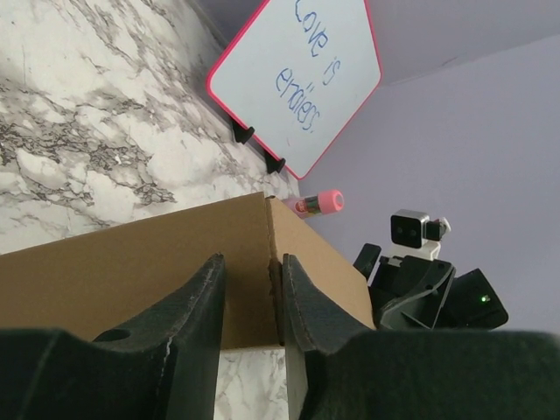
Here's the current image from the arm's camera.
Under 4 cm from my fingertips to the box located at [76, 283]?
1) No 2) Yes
1
